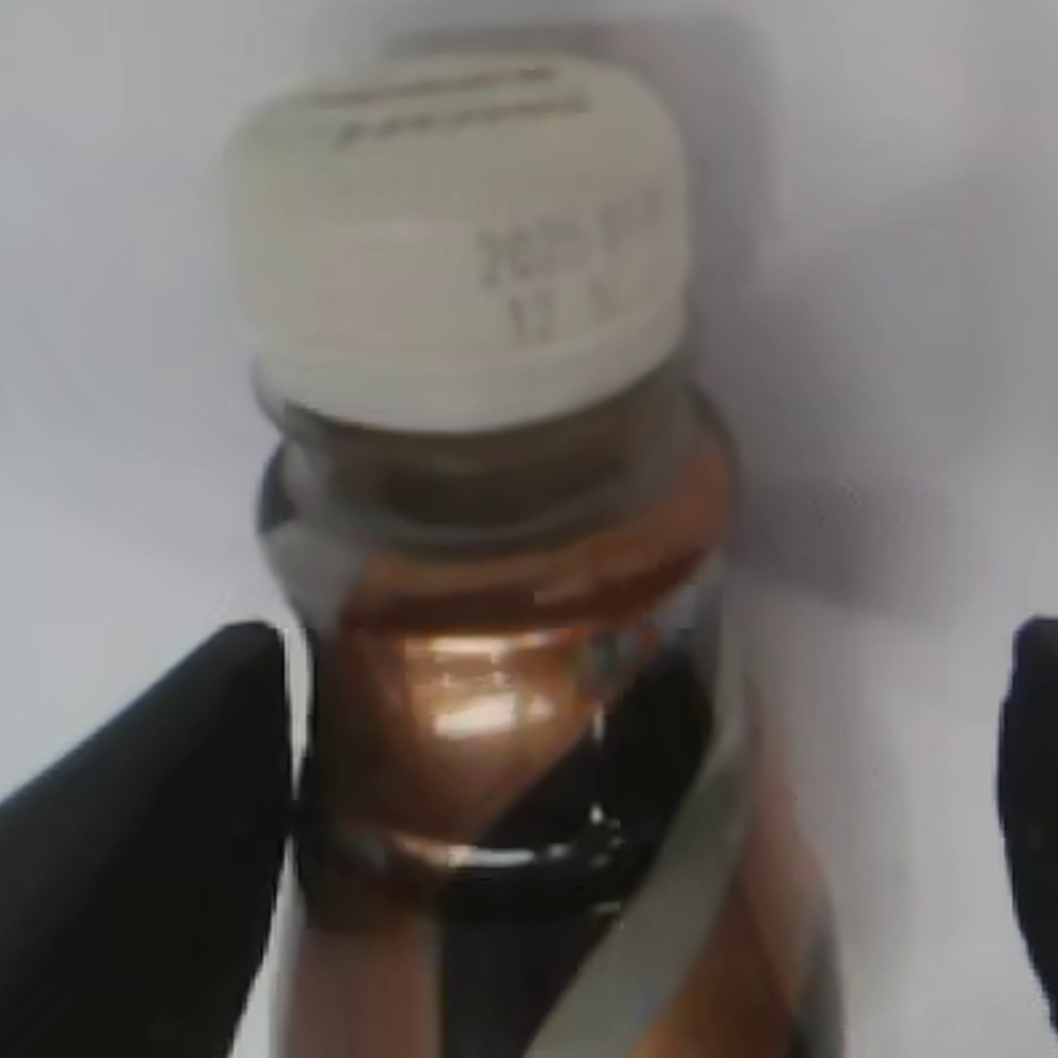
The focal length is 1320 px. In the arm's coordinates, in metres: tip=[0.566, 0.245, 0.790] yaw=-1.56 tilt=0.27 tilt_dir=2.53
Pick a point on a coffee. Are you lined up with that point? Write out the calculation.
Coffee: at (500, 659)
Going straight down, the gripper lands at: (648, 719)
Gap right in the picture ≈ -0.009 m
Gap up in the picture ≈ 0.022 m
Picture right, in the arm's axes = (cos(yaw), sin(yaw)) = (cos(-1.56), sin(-1.56)) = (0.011, -1.000)
Picture up, in the arm's axes = (-sin(yaw), cos(yaw)) = (1.000, 0.011)
Move = gap right · picture right + gap up · picture up = -0.009 · (0.011, -1.000) + 0.022 · (1.000, 0.011) = (0.022, 0.009) m
Target = tip + move = (0.566, 0.245) + (0.022, 0.009) = (0.588, 0.254) m
Distance to move = √(0.022² + 0.009²) = 0.024 m
Lined up (within 0.02 m)? 0.024 ≥ 0.02, so no
